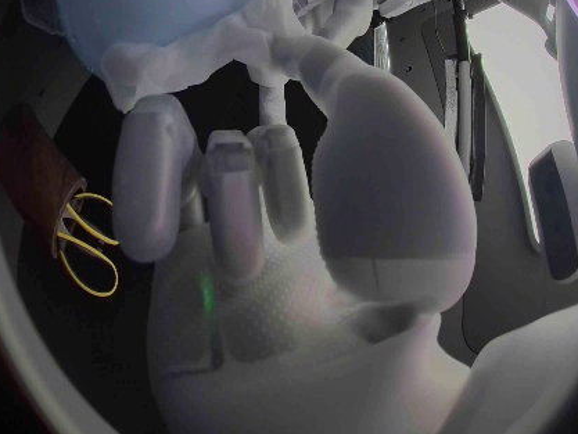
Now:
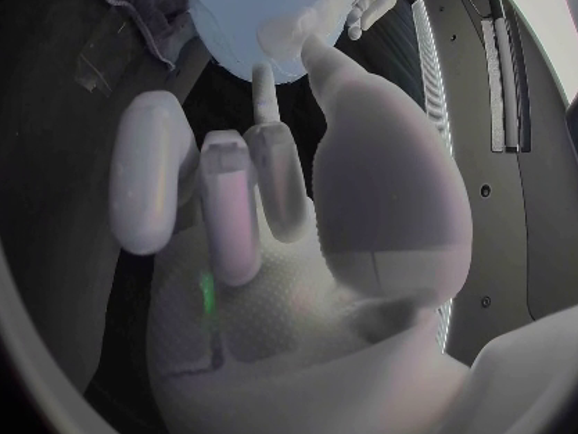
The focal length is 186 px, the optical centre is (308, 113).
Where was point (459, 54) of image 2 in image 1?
[412, 86]
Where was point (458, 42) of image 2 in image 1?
[412, 74]
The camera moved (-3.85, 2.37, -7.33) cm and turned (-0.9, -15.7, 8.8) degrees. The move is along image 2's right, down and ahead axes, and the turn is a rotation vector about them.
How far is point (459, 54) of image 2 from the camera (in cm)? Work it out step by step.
Same point in image 1: (412, 86)
Lens distortion: too large to triangulate
Estimated depth ≈ 153.5 cm
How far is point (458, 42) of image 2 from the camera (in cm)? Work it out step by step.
Same point in image 1: (412, 74)
Lens distortion: too large to triangulate
Estimated depth ≈ 158.5 cm
